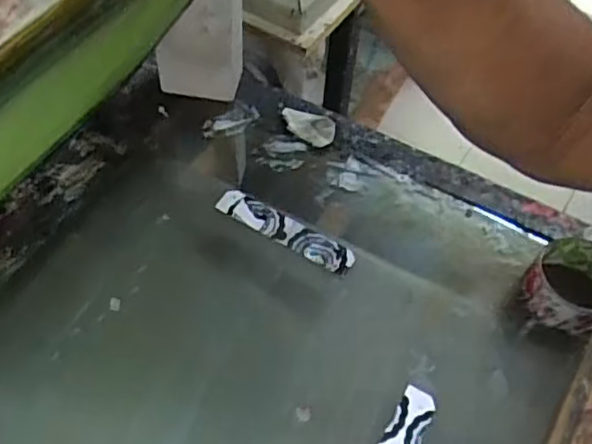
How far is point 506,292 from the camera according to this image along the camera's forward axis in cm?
64.5

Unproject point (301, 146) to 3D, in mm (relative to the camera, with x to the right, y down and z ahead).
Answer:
(6, -88, 728)

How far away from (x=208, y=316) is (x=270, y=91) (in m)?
0.299

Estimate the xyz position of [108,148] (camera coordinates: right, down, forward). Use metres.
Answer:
(-0.215, -0.084, 0.703)

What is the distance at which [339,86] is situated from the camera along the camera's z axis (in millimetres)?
1182

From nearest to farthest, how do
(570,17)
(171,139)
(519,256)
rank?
(570,17) < (519,256) < (171,139)

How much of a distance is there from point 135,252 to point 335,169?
0.239 m

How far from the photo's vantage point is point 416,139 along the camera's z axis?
184.7cm

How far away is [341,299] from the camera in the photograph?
2.045 feet

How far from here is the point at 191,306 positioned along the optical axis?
61.1 centimetres

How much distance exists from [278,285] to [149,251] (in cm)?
13.8

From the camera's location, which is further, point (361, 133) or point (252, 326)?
point (361, 133)

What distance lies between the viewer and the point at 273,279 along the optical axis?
63.9 cm

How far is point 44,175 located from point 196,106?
202 mm

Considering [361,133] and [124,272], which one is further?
[361,133]

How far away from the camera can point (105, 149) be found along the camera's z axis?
2.305 feet

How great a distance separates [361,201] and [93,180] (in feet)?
0.979

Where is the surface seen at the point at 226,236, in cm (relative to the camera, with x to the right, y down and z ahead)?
(-7.4, 1.5, 65.5)

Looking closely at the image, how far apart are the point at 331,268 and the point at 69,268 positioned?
267mm

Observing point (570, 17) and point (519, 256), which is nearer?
point (570, 17)

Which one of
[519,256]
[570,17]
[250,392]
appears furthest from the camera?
[519,256]

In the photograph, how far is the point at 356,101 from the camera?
175.9cm

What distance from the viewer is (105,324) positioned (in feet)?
1.910
